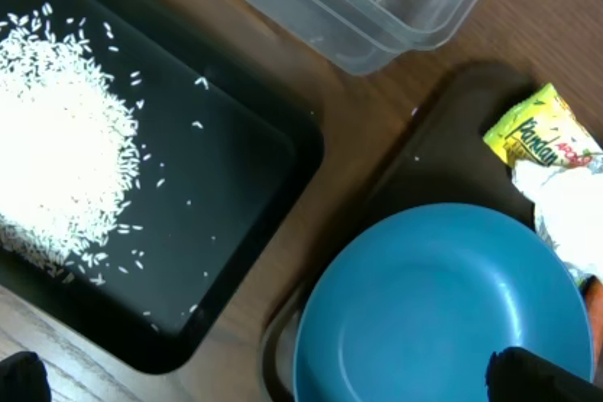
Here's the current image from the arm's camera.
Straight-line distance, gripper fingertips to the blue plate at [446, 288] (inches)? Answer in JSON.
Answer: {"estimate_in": 11.0}
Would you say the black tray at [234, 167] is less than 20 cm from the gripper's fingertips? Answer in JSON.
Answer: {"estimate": false}
